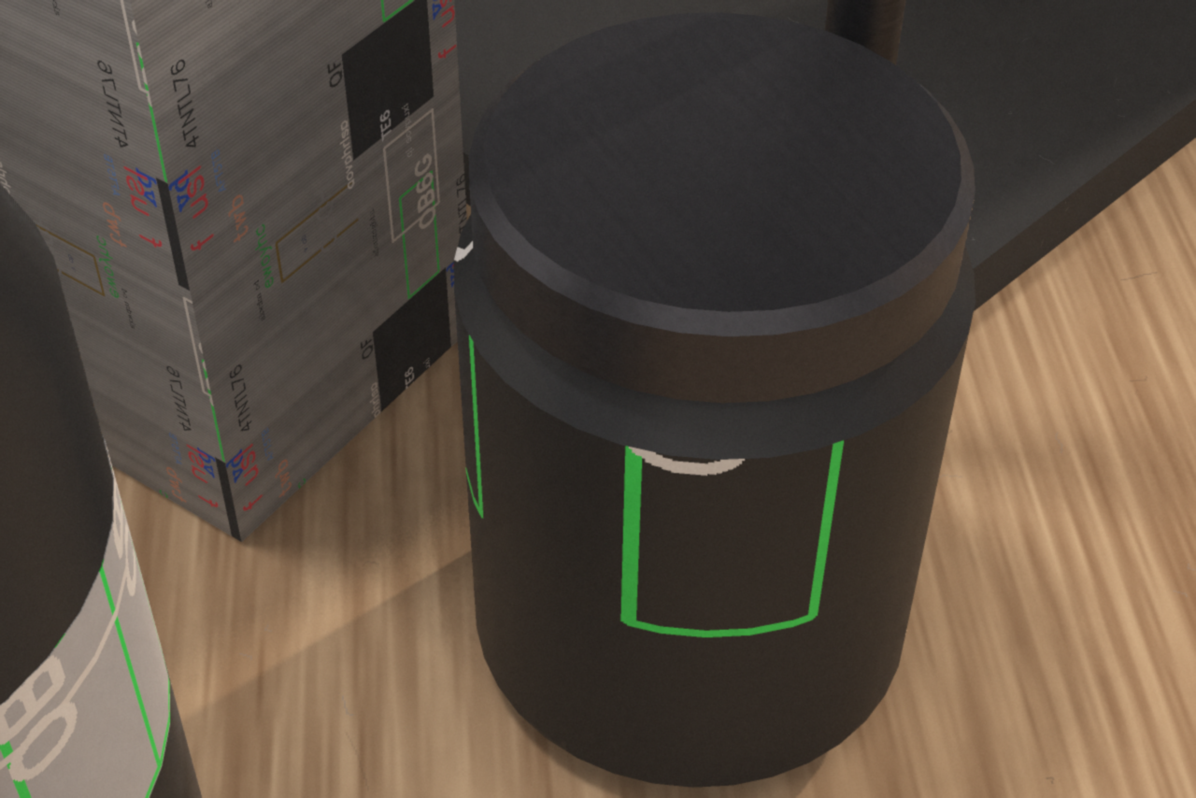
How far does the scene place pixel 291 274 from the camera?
0.961 feet

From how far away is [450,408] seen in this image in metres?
0.338

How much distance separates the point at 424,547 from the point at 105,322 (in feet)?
0.213

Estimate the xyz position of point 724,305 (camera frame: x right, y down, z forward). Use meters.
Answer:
(0.015, -0.011, 0.213)

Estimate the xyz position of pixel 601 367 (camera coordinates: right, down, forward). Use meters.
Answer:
(0.000, -0.004, 0.221)

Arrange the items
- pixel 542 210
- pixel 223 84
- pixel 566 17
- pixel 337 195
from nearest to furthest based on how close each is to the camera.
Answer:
pixel 542 210, pixel 223 84, pixel 337 195, pixel 566 17

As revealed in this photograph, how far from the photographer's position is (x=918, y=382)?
9.08 inches

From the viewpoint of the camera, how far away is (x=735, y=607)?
24.4cm

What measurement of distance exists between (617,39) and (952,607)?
0.116 meters

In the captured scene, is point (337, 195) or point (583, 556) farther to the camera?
point (337, 195)

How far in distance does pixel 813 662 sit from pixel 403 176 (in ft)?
0.358

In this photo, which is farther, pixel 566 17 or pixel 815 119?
pixel 566 17

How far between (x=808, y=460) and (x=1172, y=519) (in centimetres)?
12.1

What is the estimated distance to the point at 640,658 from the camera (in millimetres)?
254

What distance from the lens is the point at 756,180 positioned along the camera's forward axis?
22.8 cm

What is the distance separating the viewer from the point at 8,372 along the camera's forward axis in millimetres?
144

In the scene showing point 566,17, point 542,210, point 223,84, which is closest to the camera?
point 542,210

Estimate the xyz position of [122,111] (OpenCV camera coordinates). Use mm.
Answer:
(-65, -39, 253)

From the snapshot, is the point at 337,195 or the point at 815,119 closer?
the point at 815,119

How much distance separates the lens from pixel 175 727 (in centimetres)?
19.5

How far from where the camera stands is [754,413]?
22.3 cm

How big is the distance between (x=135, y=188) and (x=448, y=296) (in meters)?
0.085

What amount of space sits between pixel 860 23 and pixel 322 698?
13.3cm
